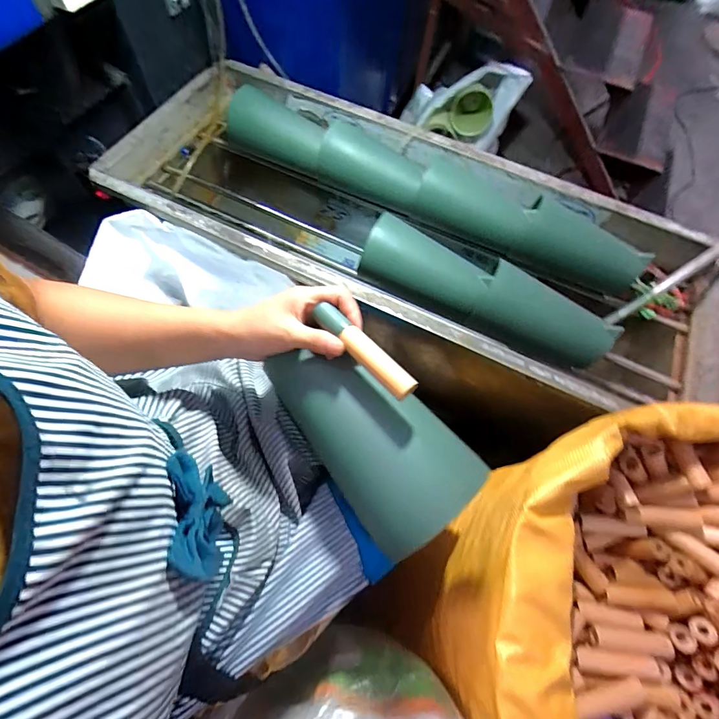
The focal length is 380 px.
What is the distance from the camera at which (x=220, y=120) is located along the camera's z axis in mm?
1025

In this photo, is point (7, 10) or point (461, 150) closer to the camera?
point (7, 10)

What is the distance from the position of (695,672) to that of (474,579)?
242mm

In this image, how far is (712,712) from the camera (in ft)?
1.321

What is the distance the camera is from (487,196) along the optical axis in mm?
851

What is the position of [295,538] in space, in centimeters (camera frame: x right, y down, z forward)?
(-6.9, 19.2, 40.6)

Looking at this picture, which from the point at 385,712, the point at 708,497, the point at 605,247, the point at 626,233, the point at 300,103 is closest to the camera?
the point at 385,712

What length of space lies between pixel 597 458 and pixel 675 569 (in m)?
0.190

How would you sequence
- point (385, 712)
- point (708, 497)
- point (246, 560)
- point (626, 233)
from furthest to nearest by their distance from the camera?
point (626, 233), point (708, 497), point (385, 712), point (246, 560)

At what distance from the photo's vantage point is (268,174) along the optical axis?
1080 millimetres

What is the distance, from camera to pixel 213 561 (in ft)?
0.853

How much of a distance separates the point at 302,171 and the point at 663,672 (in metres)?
1.054

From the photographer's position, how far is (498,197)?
33.35 inches

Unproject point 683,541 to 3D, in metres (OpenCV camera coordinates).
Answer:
(0.392, 0.220, 0.458)

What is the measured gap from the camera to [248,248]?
2.347 ft

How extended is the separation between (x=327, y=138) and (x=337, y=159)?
5.2 cm

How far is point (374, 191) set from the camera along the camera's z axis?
0.923 metres

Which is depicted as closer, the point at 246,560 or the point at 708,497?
the point at 246,560

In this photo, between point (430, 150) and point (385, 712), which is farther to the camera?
point (430, 150)

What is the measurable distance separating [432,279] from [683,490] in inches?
18.88

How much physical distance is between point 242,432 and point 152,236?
60.6cm

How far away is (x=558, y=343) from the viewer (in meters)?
0.698

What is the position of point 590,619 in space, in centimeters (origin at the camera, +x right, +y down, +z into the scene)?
(26.4, 29.8, 43.3)
